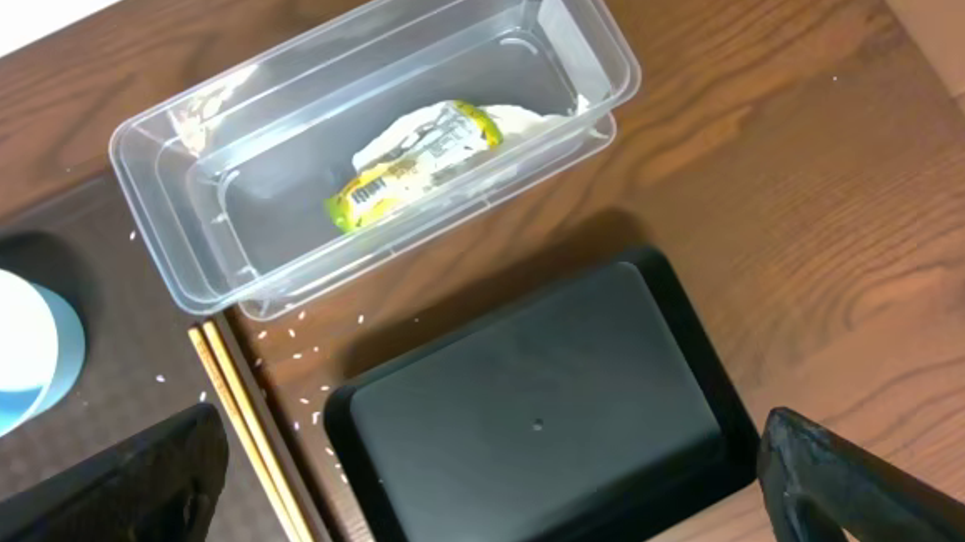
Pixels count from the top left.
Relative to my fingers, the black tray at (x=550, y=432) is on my right.
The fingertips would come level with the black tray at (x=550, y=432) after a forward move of 24.3 cm.
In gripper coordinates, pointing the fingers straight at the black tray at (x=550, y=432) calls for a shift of 4.8 cm to the right and 21.8 cm down.
